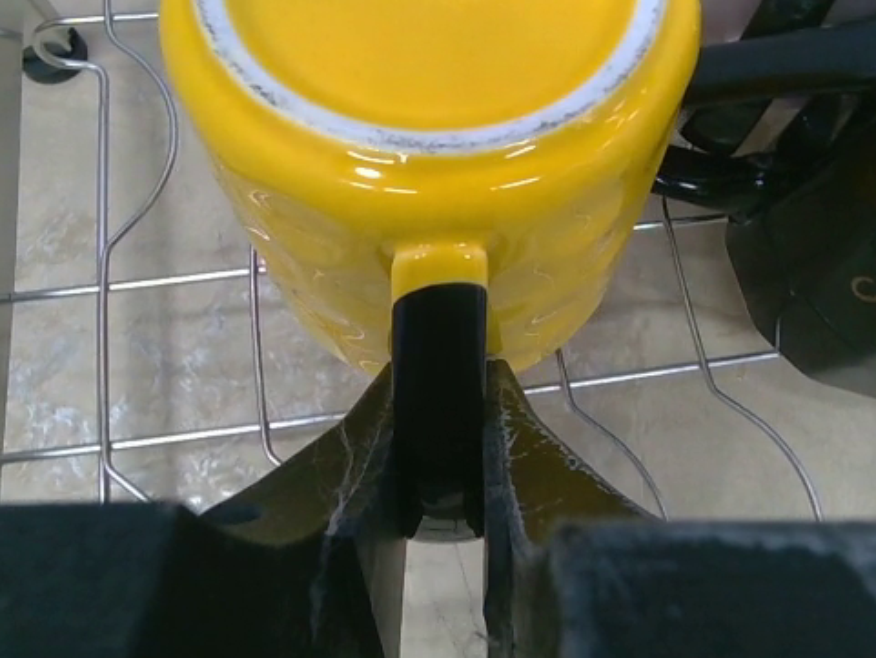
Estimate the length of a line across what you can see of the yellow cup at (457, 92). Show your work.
True size ≈ 6.8 cm
Edge pixels: (177, 92), (682, 92)
Size in pixels = 682 − 177 = 505 px
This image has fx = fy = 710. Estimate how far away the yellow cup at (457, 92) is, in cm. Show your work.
Depth = focal length × true size / size in pixels = 710 × 6.8 / 505 = 9.6 cm
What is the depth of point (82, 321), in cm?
22.5
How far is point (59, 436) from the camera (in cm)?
21.4
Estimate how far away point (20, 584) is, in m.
0.031
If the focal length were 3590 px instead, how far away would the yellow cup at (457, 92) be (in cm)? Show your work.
Depth = focal length × true size / size in pixels = 3590 × 6.8 / 505 = 48.3 cm
